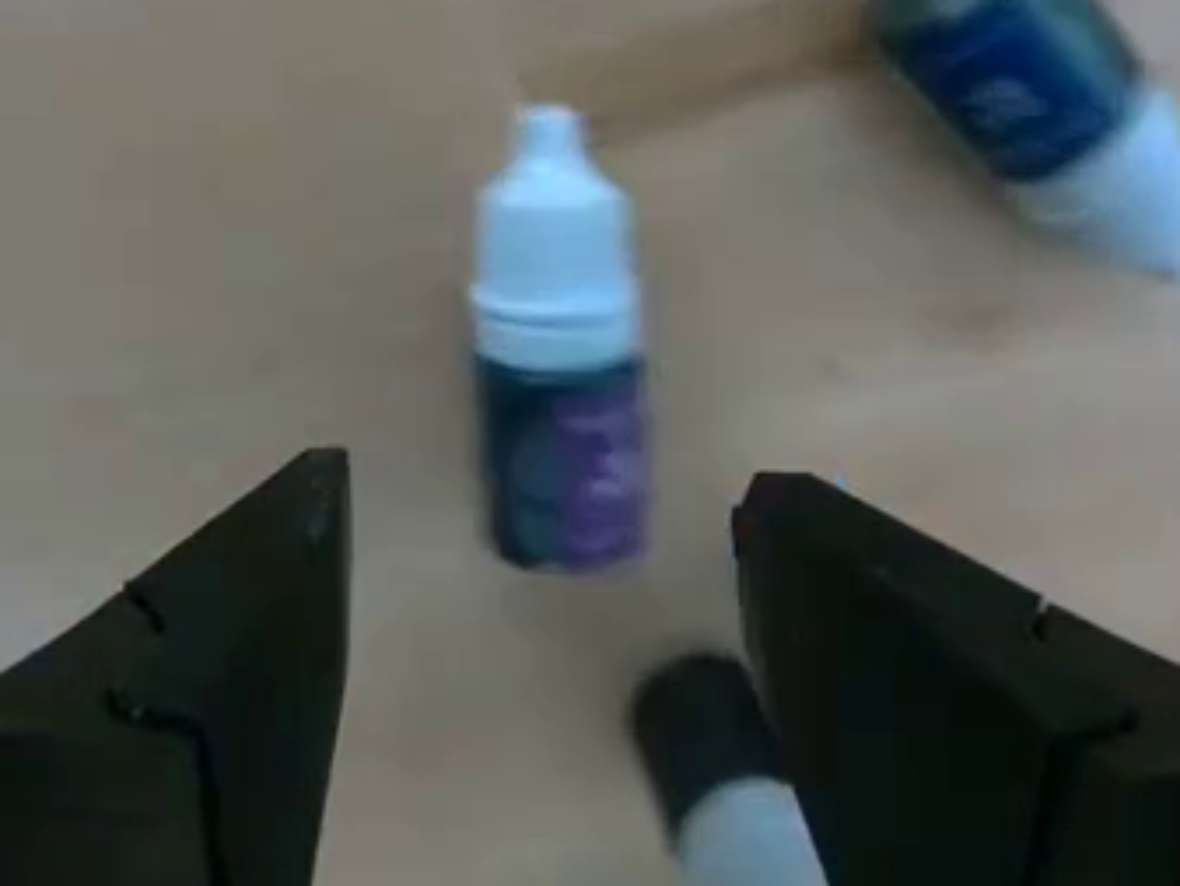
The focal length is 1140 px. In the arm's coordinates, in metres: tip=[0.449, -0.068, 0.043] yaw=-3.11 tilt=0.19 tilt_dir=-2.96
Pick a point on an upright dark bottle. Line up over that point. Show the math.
Upright dark bottle: pixel (554, 351)
Going straight down, the gripper lands at: (537, 467)
Error right in the image ≈ 0.001 m
Error up in the image ≈ 0.012 m
Image right, in the arm's axes = (cos(yaw), sin(yaw)) = (cos(-3.11), sin(-3.11)) = (-1.000, -0.032)
Image up, in the arm's axes = (-sin(yaw), cos(yaw)) = (0.032, -1.000)
Move = error right × image right + error up × image up = 0.001 × (-1.000, -0.032) + 0.012 × (0.032, -1.000) = (-0.001, -0.012) m
New position = tip + move = (0.449, -0.068) + (-0.001, -0.012) = (0.448, -0.080) m
Length of the move = √((-0.001)² + (-0.012)²) = 0.012 m
Lined up before the move (within 0.02 m)? 0.012 < 0.02, so yes
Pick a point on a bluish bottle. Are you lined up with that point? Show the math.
Bluish bottle: pixel (1034, 47)
Going straight down, the gripper lands at: (537, 467)
Error right in the image ≈ 0.046 m
Error up in the image ≈ 0.042 m
Image right, in the arm's axes = (cos(yaw), sin(yaw)) = (cos(-3.11), sin(-3.11)) = (-1.000, -0.032)
Image up, in the arm's axes = (-sin(yaw), cos(yaw)) = (0.032, -1.000)
Move = error right × image right + error up × image up = 0.046 × (-1.000, -0.032) + 0.042 × (0.032, -1.000) = (-0.045, -0.043) m
New position = tip + move = (0.449, -0.068) + (-0.045, -0.043) = (0.404, -0.111) m
Length of the move = √((-0.045)² + (-0.043)²) = 0.062 m
Lined up (within 0.02 m)? 0.062 ≥ 0.02, so no
